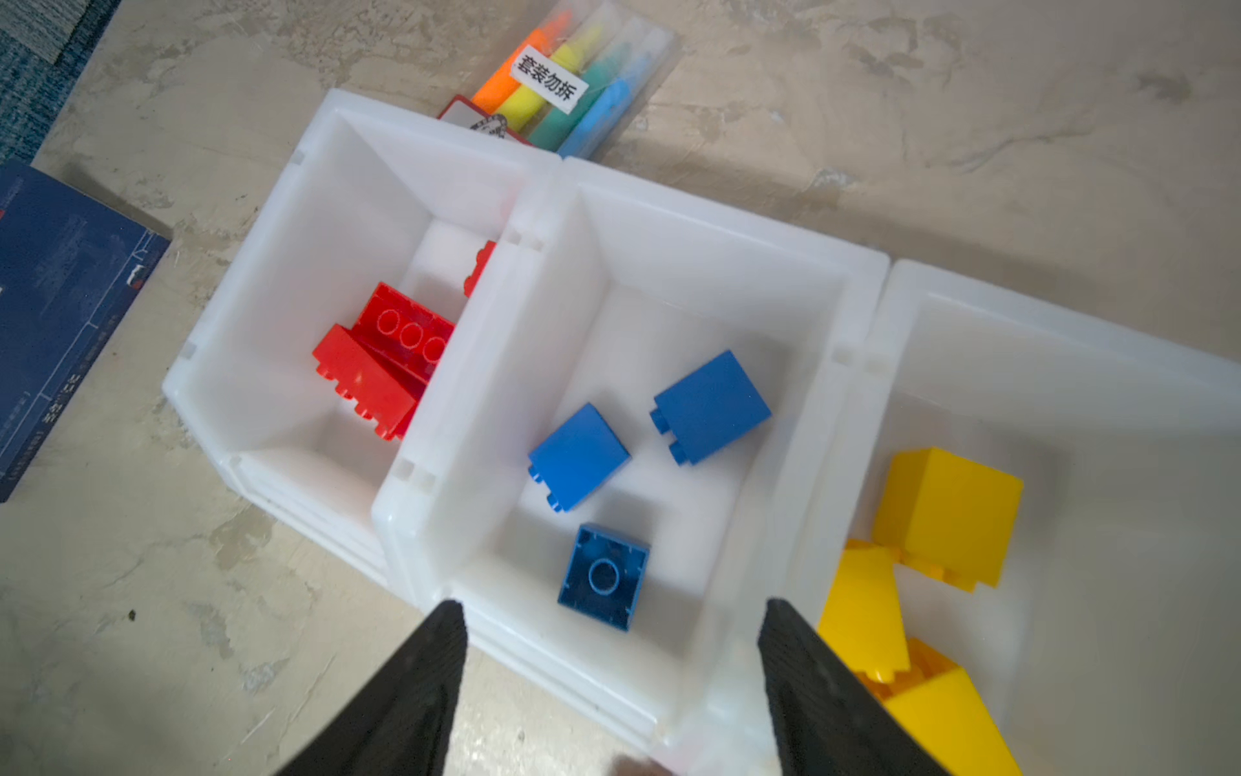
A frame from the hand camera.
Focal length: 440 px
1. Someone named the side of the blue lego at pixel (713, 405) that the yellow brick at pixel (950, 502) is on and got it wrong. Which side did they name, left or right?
Left.
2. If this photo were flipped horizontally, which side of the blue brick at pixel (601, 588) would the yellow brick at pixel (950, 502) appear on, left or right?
Left.
